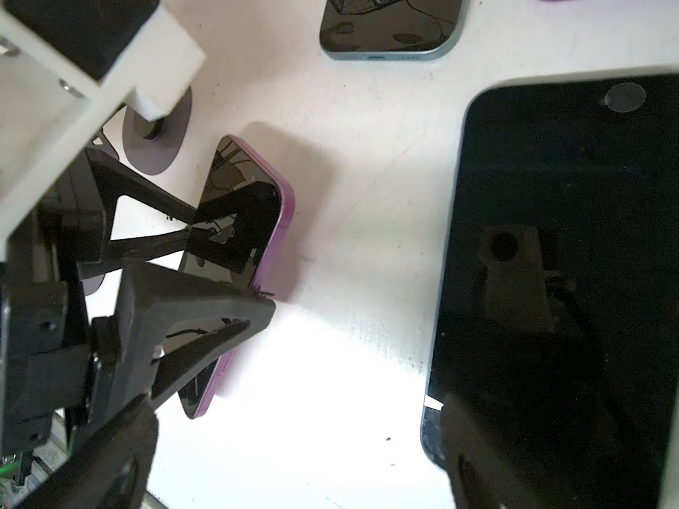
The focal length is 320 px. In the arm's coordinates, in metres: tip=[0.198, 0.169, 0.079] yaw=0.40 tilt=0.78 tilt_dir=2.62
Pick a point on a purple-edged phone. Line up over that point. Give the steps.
Purple-edged phone: at (246, 206)
Going straight down, the gripper lands at: (372, 355)
Gap right in the picture ≈ -0.050 m
Gap up in the picture ≈ 0.068 m
Picture right, in the arm's axes = (cos(yaw), sin(yaw)) = (cos(0.40), sin(0.40)) = (0.921, 0.389)
Picture up, in the arm's axes = (-sin(yaw), cos(yaw)) = (-0.389, 0.921)
Move = gap right · picture right + gap up · picture up = -0.050 · (0.921, 0.389) + 0.068 · (-0.389, 0.921) = (-0.073, 0.043) m
Goal = tip + move = (0.198, 0.169) + (-0.073, 0.043) = (0.125, 0.212) m
Length of the move = √((-0.073)² + 0.043²) = 0.085 m
Lined up already (within 0.02 m)? 0.085 ≥ 0.02, so no
